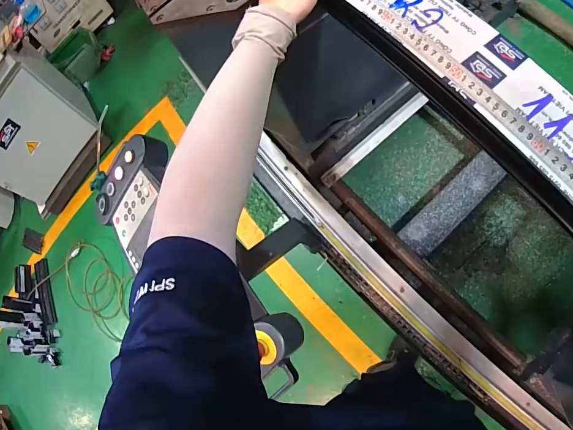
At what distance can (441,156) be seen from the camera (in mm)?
1543

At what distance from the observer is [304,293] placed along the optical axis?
1.601 meters

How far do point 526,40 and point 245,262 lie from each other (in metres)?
1.827

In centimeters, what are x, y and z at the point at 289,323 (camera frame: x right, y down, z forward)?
(-0.2, 18.2, 62.5)

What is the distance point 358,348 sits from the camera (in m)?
1.472

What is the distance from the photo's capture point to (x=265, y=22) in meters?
0.360

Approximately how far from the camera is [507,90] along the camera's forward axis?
310 mm

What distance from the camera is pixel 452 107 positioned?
0.330 m

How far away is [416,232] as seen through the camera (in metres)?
1.331

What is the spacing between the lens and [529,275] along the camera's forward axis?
130.4 centimetres

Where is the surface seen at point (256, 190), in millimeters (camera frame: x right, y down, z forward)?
(-141, -109, 1749)

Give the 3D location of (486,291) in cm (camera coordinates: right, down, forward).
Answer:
(78.0, 32.6, 134.2)

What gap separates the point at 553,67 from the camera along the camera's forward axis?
1.484 m

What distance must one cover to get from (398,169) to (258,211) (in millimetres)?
662
